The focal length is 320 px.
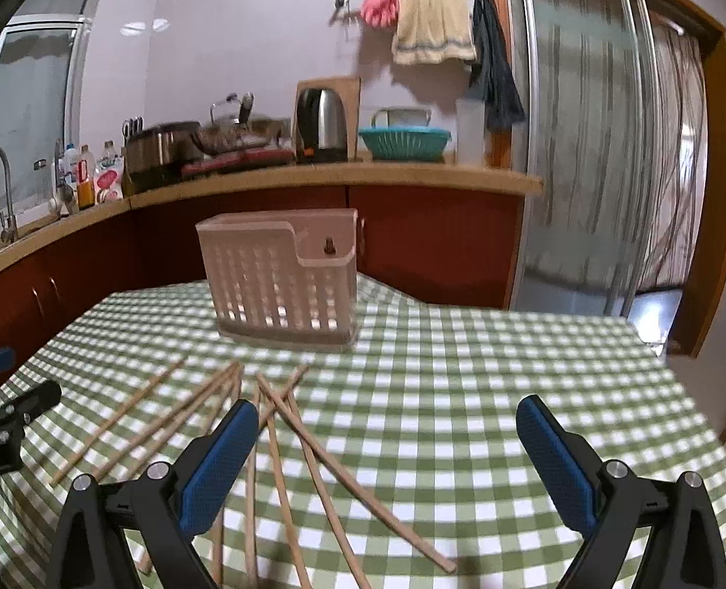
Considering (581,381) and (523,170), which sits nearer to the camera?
(581,381)

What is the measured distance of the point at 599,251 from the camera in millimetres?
1289

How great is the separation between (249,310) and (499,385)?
0.290 m

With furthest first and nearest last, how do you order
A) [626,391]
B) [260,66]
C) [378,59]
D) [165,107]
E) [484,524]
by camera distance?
[165,107]
[260,66]
[378,59]
[626,391]
[484,524]

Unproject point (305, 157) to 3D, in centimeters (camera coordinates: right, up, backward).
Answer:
(-16.1, 37.4, -80.2)

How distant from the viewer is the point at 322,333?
355 mm

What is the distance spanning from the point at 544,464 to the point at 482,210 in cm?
62.6

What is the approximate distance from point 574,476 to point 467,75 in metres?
1.280

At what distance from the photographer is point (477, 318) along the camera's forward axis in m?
0.417

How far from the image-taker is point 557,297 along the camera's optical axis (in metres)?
1.453

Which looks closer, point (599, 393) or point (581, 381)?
point (599, 393)

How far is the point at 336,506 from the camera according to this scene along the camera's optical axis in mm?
184

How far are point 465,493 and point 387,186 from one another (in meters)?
0.591

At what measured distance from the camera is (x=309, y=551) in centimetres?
15.1

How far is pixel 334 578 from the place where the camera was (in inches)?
5.25

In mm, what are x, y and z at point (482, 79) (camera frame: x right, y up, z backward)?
(390, 751, -857)

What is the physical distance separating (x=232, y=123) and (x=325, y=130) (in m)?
0.300

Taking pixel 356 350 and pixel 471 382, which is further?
pixel 356 350

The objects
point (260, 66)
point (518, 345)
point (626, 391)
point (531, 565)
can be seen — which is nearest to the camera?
point (531, 565)

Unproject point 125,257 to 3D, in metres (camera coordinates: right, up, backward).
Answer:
(-0.761, 0.131, -0.808)

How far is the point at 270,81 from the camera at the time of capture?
3.563ft

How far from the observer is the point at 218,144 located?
86.0 centimetres

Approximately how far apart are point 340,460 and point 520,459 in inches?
5.66
